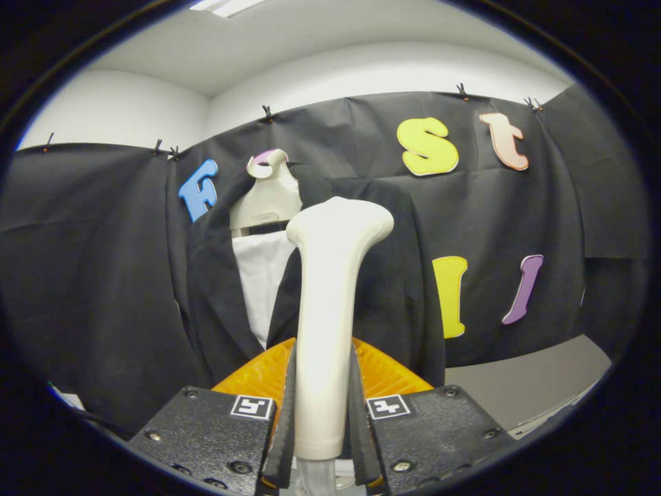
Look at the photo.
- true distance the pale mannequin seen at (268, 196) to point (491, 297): 70.3 cm
